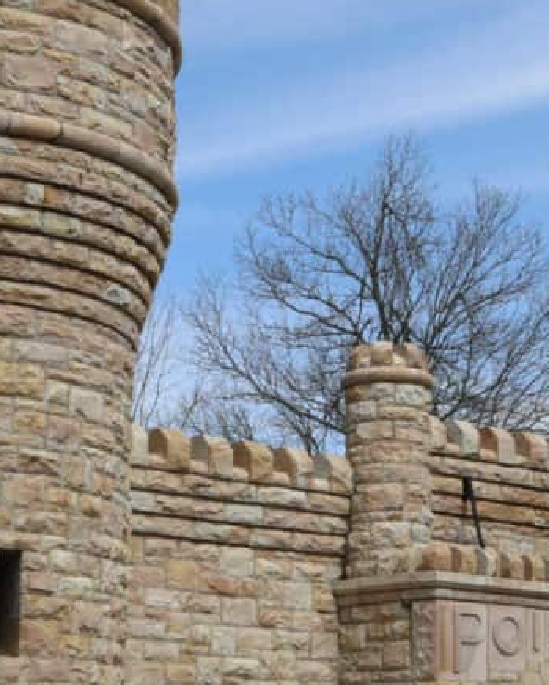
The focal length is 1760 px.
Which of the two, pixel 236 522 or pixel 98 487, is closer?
pixel 98 487

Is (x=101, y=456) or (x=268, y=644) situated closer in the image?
(x=101, y=456)

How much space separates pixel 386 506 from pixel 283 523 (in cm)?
100

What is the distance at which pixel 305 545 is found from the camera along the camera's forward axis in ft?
51.8

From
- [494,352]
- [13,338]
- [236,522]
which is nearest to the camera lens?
[13,338]

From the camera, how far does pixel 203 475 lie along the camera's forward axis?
15107 mm

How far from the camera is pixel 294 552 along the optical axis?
51.5 feet

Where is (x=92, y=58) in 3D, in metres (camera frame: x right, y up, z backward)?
(-1.33, 2.08, -13.08)

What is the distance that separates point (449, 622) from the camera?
592 inches

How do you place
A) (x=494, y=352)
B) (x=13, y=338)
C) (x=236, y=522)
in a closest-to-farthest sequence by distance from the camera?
(x=13, y=338)
(x=236, y=522)
(x=494, y=352)

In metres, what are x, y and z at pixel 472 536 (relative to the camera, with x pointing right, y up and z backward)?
(1.97, -1.93, -17.32)

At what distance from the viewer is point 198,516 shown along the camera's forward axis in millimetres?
15026

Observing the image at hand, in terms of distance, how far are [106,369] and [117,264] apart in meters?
0.80

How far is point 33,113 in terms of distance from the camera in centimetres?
1270

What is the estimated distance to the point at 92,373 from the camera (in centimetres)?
1306

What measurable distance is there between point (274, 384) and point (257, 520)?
1739 cm

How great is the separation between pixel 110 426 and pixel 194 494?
6.51 feet

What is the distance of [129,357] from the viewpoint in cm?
1370

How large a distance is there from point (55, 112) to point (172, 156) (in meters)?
1.47

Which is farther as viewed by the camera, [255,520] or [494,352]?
[494,352]

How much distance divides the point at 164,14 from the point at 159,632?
16.4 ft

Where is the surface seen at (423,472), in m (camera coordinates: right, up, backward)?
(1.38, -1.20, -16.18)

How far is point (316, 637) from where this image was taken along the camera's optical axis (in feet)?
51.5
